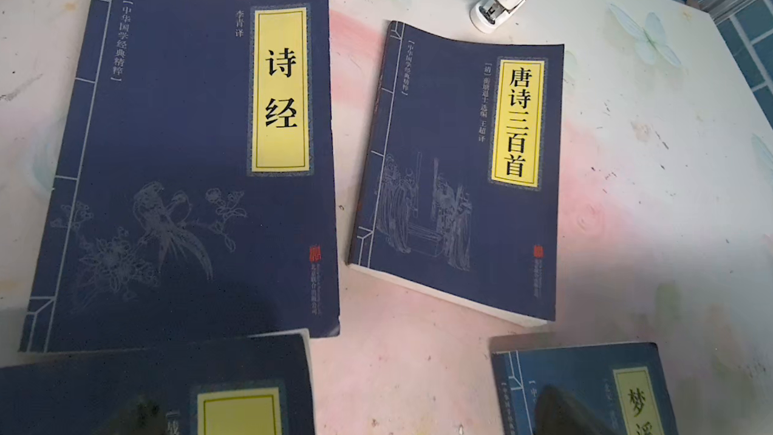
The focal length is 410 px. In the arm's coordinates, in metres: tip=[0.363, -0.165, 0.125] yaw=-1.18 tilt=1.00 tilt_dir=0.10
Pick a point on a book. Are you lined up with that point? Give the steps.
Book: at (189, 246)
Spot straight below the gripper: (289, 394)
Gap right in the picture ≈ -0.035 m
Gap up in the picture ≈ 0.056 m
Picture right, in the arm's axes = (cos(yaw), sin(yaw)) = (cos(-1.18), sin(-1.18)) = (0.381, -0.925)
Picture up, in the arm's axes = (-sin(yaw), cos(yaw)) = (0.925, 0.381)
Move = gap right · picture right + gap up · picture up = -0.035 · (0.381, -0.925) + 0.056 · (0.925, 0.381) = (0.038, 0.054) m
Goal = tip + move = (0.363, -0.165) + (0.038, 0.054) = (0.401, -0.111) m
Distance to move = √(0.038² + 0.054²) = 0.066 m
Lined up (within 0.02 m)? 0.066 ≥ 0.02, so no
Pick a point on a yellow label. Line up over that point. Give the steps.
Yellow label: at (238, 428)
Spot straight below the gripper: (289, 394)
Gap right in the picture ≈ -0.014 m
Gap up in the picture ≈ -0.010 m
Picture right, in the arm's axes = (cos(yaw), sin(yaw)) = (cos(-1.18), sin(-1.18)) = (0.381, -0.925)
Picture up, in the arm's axes = (-sin(yaw), cos(yaw)) = (0.925, 0.381)
Move = gap right · picture right + gap up · picture up = -0.014 · (0.381, -0.925) + (-0.010) · (0.925, 0.381) = (-0.015, 0.009) m
Goal = tip + move = (0.363, -0.165) + (-0.015, 0.009) = (0.348, -0.156) m
Distance to move = √((-0.015)² + 0.009²) = 0.017 m
Lined up to begin with (within 0.02 m)? 0.017 < 0.02, so yes
